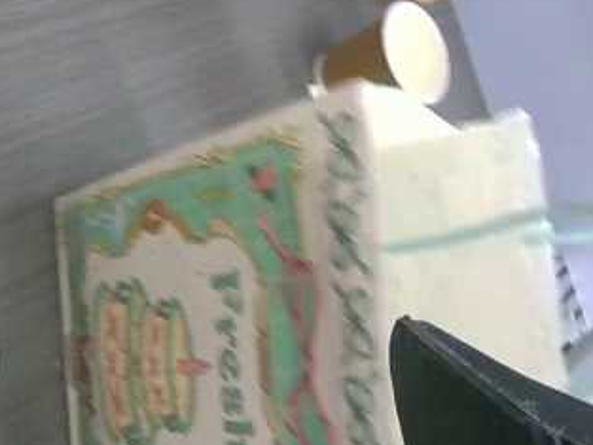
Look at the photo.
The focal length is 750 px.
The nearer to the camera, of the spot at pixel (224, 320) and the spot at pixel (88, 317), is the spot at pixel (224, 320).
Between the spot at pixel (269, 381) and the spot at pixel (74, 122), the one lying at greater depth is the spot at pixel (74, 122).
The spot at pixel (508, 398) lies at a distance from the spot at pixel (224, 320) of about 254 millimeters.
